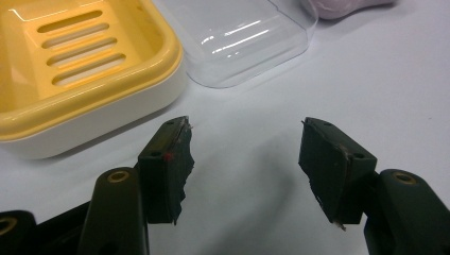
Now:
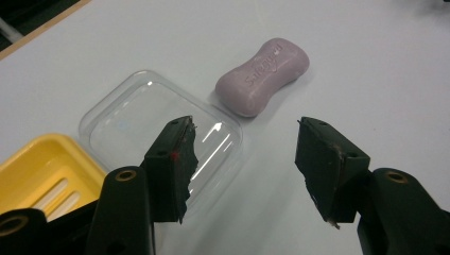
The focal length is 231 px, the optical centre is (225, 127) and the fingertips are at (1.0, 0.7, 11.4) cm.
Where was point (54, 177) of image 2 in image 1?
[86, 7]
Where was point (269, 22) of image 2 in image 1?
out of view
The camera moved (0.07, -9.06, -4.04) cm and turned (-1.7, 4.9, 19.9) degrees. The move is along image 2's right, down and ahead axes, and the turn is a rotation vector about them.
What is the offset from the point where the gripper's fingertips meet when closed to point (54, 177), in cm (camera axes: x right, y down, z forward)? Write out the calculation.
In image 1: (86, 7)
Lens distortion: small
Without the rotation = (86, 7) rotated by (1.7, -4.9, -19.9) degrees = (18, 53)
Disparity in y = 53 − 177 = -124 px
Pixels from centre = 53 − 127 = -74 px
Depth = (focal length × move down − pixels from centre × move ahead) / disparity = (231 × (-9.06) − (-74) × (-4.04)) / (-124) = (-2092.86 − 298.96) / (-124) = -2391.82 / (-124) = 19.3 cm
Right of the camera = (x − centre x) × depth / focal length = (54 − 225) × 19.3 / 231 = -14.3 cm
Down from the camera = (y − centre y) × depth / focal length = (177 − 127) × 19.3 / 231 = 4.2 cm
Offset = (right, down, depth) − fingertips = (-14.3, 4.2, 19.3) − (1.0, 0.7, 11.4) = (-15.3, 3.5, 7.9) cm
Would closing now pinch that exact spot? no
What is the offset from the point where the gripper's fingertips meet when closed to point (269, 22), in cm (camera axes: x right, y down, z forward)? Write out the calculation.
In image 1: out of view, so can't triangulate
Estimated depth ≈ 27.8 cm
Right of the camera = (x − centre x) × depth / focal length = (269 − 225) × 27.8 / 231 = 5.3 cm
Down from the camera = (y − centre y) × depth / focal length = (22 − 127) × 27.8 / 231 = -12.6 cm
Offset = (right, down, depth) − fingertips = (5.3, -12.6, 27.8) − (1.0, 0.7, 11.4) = (4.3, -13.3, 16.4) cm
Would closing now pinch that exact spot? no
